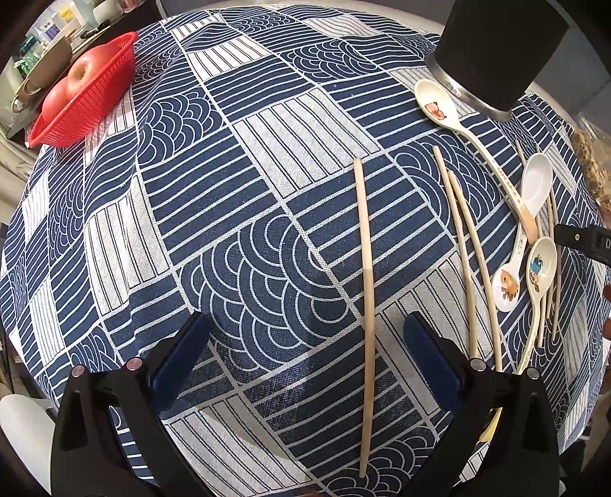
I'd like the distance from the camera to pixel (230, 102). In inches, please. ~5.8 inches
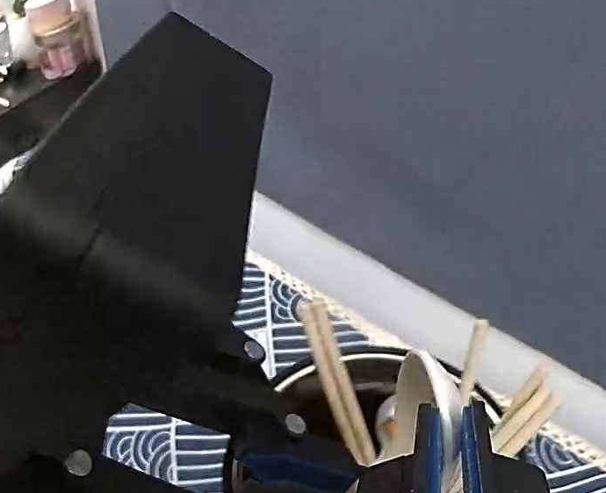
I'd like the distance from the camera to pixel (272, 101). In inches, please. ~16.5 inches
